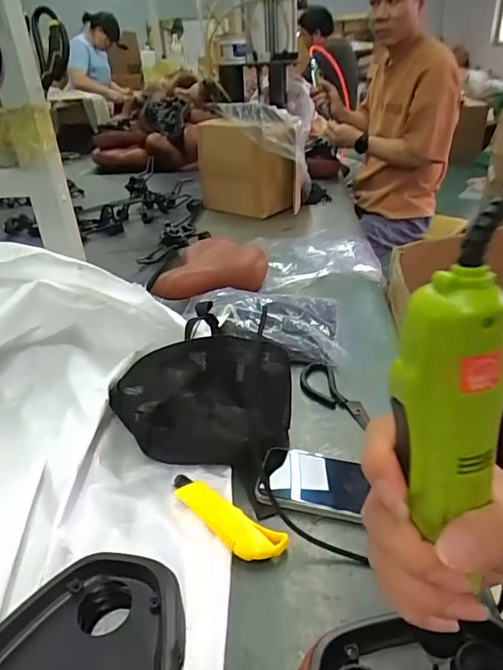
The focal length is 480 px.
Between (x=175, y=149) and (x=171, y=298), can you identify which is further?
(x=175, y=149)

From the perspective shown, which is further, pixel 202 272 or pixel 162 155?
pixel 162 155

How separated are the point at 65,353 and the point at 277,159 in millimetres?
870

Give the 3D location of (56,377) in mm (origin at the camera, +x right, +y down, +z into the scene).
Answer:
(-266, 58, 654)

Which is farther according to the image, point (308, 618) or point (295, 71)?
point (295, 71)

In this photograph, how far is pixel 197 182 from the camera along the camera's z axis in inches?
64.06

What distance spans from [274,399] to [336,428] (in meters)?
0.104

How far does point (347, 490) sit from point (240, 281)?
0.543m

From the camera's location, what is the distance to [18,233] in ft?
4.292

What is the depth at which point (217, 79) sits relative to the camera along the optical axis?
87.52 inches

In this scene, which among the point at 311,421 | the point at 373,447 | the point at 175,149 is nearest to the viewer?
the point at 373,447

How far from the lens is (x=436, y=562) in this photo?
0.235m

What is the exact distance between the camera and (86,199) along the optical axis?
1.574 m

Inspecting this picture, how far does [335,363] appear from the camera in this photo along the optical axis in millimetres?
741

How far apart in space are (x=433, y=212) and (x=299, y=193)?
0.603m

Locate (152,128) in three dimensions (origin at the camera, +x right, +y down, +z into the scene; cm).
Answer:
(-40.9, -85.3, 198.4)

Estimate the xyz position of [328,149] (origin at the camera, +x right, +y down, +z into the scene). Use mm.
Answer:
(278, -670, 1730)

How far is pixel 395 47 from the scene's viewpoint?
5.195 feet

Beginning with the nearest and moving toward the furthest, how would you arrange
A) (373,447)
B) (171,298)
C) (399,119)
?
(373,447) → (171,298) → (399,119)

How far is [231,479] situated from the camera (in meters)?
0.557

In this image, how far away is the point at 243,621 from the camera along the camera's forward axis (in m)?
0.421

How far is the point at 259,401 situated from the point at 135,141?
5.753 feet

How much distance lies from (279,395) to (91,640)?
0.310 m
